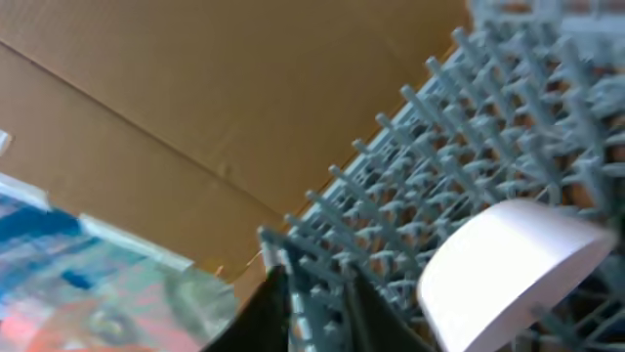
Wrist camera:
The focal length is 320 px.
more distant: the spot at (x=300, y=135) or the spot at (x=503, y=246): spot at (x=300, y=135)
camera-to-spot at (x=350, y=50) distance (inches): 21.1
the spot at (x=419, y=220) depth from viewpoint (inches): 16.5
sensor-to-spot at (x=74, y=163) distance (inches): 21.0
